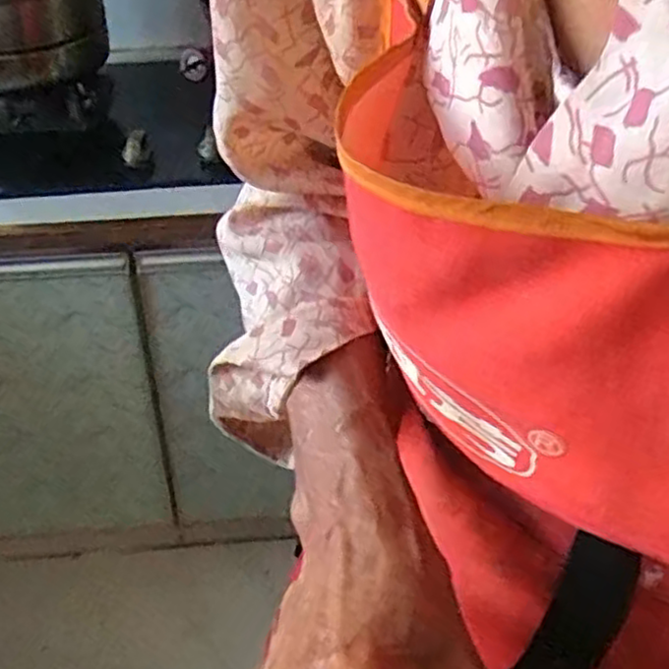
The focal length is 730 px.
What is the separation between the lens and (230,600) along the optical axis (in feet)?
4.25

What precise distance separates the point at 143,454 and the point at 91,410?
12.8cm

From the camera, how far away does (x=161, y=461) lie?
117.4 cm

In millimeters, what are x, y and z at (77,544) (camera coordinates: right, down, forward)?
(-461, 375, 1298)

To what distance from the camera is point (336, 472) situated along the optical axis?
0.31 m

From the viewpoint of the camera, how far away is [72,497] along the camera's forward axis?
1.23 m

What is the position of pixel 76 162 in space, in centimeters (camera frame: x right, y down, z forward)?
(-37.6, -25.0, 102.1)

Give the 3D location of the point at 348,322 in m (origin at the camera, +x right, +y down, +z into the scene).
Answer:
(0.006, -0.006, 0.340)

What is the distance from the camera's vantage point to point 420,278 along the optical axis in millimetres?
215

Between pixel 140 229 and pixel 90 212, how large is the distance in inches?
2.45

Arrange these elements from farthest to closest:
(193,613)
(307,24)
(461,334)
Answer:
(193,613)
(307,24)
(461,334)

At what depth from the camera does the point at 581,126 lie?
0.603 feet

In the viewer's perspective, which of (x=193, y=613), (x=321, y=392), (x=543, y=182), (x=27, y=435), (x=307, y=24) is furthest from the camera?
(x=193, y=613)

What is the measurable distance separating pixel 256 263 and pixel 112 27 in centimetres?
83.5

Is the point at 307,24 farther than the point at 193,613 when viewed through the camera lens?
No

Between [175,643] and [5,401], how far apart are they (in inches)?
19.95

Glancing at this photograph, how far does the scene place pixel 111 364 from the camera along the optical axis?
3.396ft

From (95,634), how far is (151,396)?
1.494 feet

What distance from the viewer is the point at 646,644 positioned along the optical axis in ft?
1.09

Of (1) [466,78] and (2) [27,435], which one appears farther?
(2) [27,435]

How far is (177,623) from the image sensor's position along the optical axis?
126.0 centimetres

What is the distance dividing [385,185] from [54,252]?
754 mm

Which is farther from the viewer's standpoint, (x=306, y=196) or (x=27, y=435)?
(x=27, y=435)
